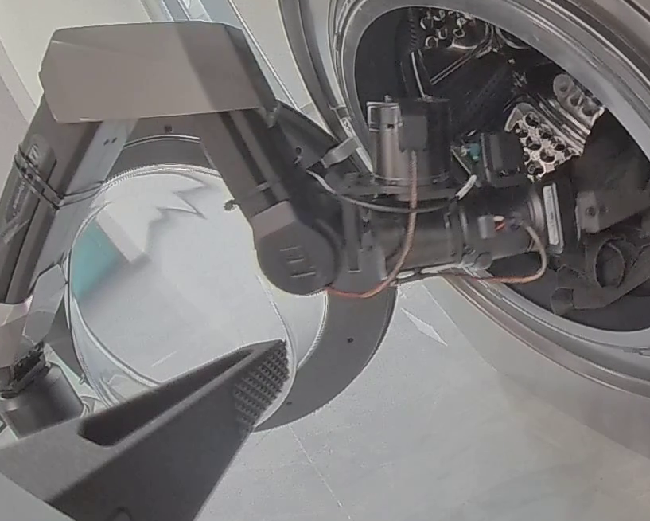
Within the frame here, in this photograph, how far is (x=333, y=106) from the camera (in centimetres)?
39.9

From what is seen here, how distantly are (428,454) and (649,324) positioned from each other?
53.6 cm

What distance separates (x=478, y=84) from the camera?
471mm

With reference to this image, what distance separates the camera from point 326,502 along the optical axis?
759 mm

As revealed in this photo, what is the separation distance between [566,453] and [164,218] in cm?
59.2

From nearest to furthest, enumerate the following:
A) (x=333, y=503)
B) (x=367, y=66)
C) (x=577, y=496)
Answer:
(x=367, y=66), (x=577, y=496), (x=333, y=503)

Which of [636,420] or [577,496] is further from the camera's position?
[577,496]

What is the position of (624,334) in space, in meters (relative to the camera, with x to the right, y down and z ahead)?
(0.210, 0.069, 0.257)

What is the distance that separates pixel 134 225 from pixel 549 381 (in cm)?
51.3

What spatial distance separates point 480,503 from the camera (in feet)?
1.867

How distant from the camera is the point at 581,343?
332 millimetres

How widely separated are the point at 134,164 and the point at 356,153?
22.6cm

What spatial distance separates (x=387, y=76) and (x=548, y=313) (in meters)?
0.258

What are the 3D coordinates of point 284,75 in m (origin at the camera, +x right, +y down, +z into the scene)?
(-0.053, -0.198, 0.439)

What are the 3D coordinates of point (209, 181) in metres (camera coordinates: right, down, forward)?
(-0.116, -0.073, 0.420)

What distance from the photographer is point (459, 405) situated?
2.349ft

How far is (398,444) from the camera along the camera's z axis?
29.46 inches

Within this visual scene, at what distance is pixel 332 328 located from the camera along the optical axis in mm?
496

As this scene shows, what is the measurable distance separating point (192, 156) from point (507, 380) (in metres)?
0.597

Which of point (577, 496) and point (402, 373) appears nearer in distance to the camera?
point (577, 496)

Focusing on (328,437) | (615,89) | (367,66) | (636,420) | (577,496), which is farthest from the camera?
(328,437)

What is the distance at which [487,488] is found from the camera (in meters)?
0.578

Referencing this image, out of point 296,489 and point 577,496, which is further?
point 296,489
